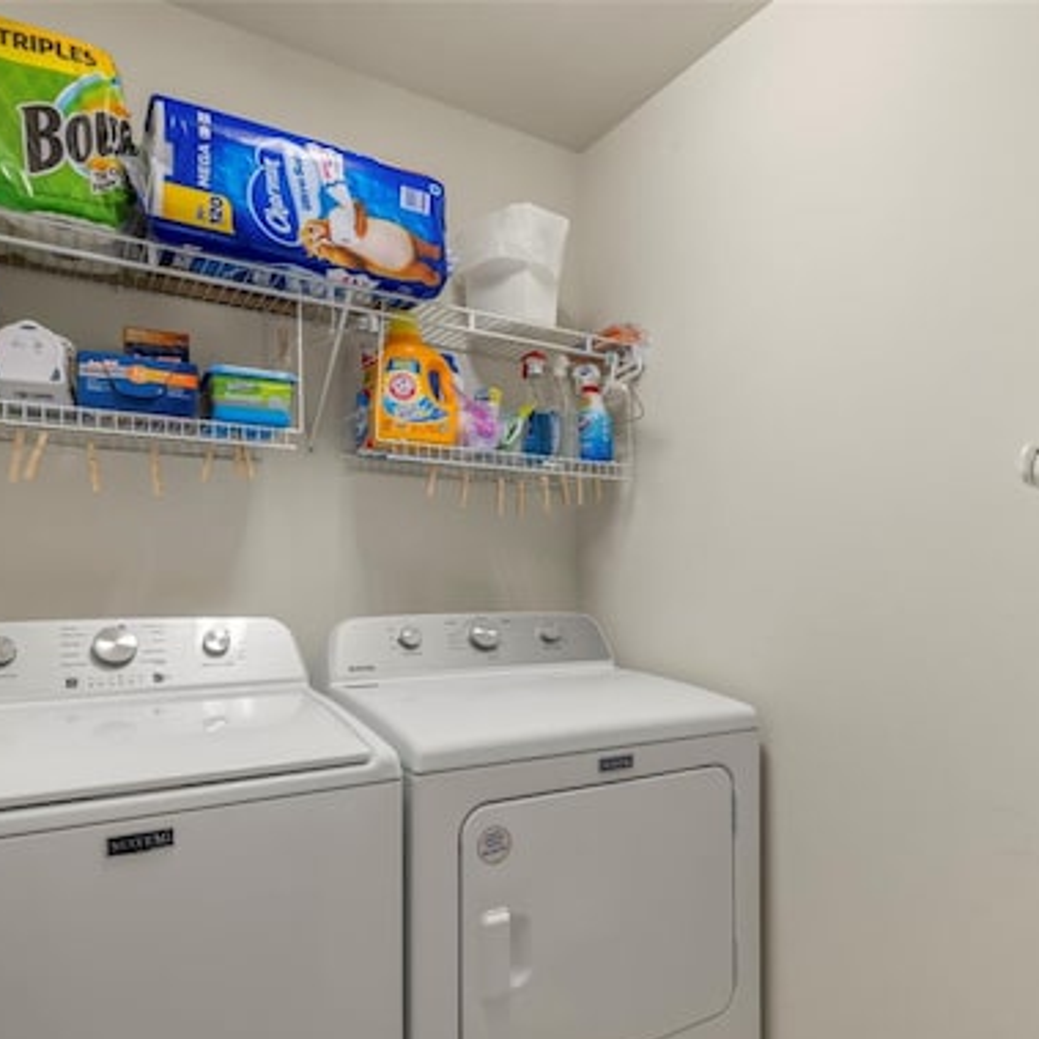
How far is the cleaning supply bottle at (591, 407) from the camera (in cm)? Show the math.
Edges: (591, 363), (597, 463)
Actual size ≈ 25.4 cm
Size in pixels = sqrt((597 - 591)^2 + (463 - 363)^2) = 100 px
Focal length ≈ 820 px
Distance from the camera = focal length * actual size / size in pixels = 820 * 25.4 / 100 = 208.3 cm
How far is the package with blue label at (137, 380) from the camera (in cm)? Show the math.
Edges: (75, 378), (200, 390)
Actual size ≈ 23.5 cm
Size in pixels = sqrt((200 - 75)^2 + (390 - 378)^2) = 126 px
Distance from the camera = focal length * actual size / size in pixels = 820 * 23.5 / 126 = 152.9 cm
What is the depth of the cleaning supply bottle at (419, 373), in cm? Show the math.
Edges: (409, 312), (409, 448)
Actual size ≈ 29.6 cm
Size in pixels = 448 - 312 = 136 px
Distance from the camera = focal length * actual size / size in pixels = 820 * 29.6 / 136 = 178.5 cm
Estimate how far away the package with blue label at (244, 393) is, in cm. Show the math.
Edges: (202, 390), (296, 402)
Actual size ≈ 18.7 cm
Size in pixels = sqrt((296 - 202)^2 + (402 - 390)^2) = 95 px
Distance from the camera = focal length * actual size / size in pixels = 820 * 18.7 / 95 = 161.4 cm
